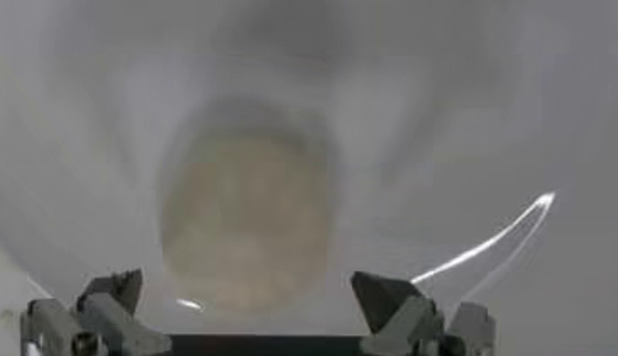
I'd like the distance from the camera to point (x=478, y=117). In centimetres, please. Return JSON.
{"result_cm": 29.4}

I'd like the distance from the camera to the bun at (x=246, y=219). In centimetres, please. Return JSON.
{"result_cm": 28.1}

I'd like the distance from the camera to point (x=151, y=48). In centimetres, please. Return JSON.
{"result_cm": 25.4}

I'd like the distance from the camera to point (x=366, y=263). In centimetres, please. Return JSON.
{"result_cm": 30.2}

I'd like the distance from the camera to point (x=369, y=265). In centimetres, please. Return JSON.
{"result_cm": 30.3}

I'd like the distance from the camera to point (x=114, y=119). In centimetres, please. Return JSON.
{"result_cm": 25.8}

